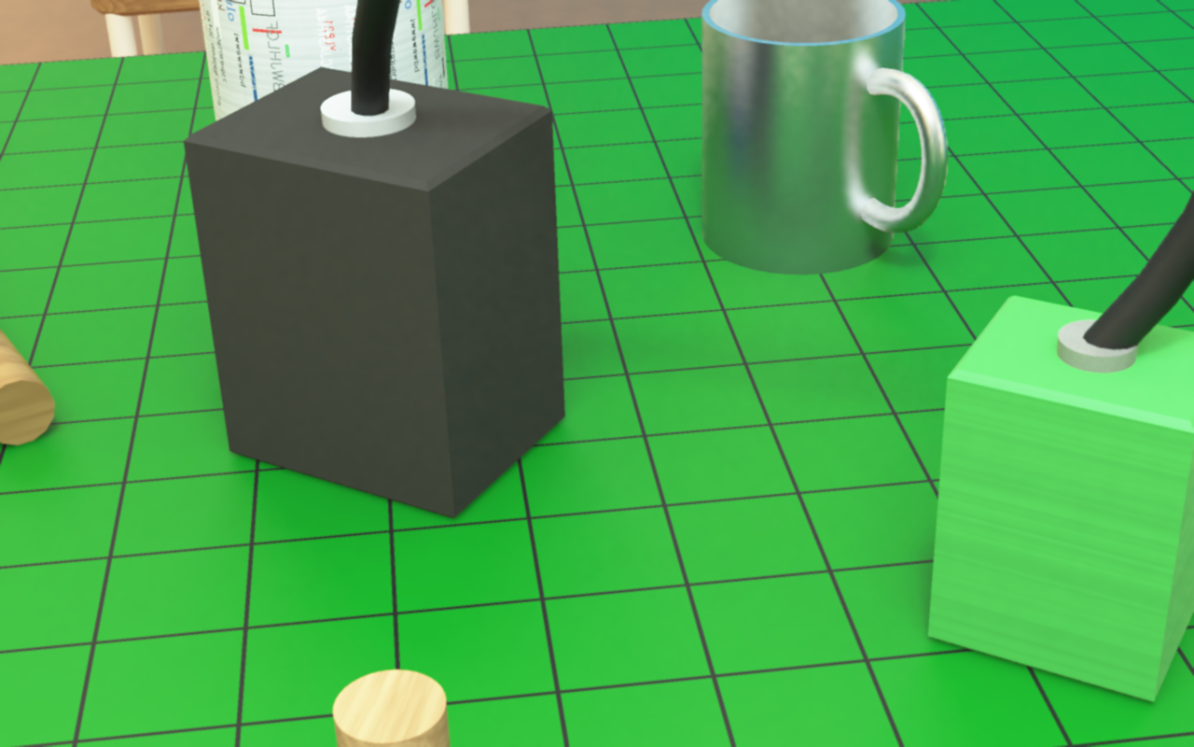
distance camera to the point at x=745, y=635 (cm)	54
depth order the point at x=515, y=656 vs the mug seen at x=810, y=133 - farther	mug seen at x=810, y=133
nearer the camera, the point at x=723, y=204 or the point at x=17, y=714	point at x=17, y=714
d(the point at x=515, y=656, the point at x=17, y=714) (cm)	14
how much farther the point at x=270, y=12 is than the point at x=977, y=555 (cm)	12
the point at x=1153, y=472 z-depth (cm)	47
